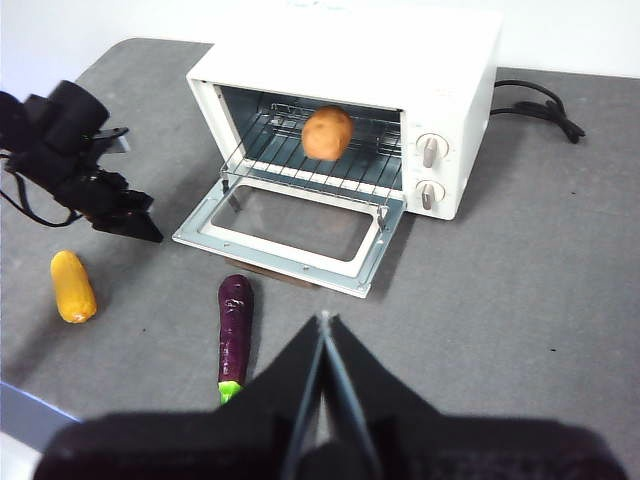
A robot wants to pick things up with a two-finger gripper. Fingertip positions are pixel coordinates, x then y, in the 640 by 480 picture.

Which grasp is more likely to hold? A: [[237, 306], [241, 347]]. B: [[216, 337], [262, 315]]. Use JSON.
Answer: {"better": "B", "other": "too_narrow"}

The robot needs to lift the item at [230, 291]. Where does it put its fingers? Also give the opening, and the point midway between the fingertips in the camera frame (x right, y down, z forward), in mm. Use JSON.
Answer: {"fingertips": [[217, 336], [260, 329]], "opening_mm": 56, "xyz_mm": [-114, 120, 573]}

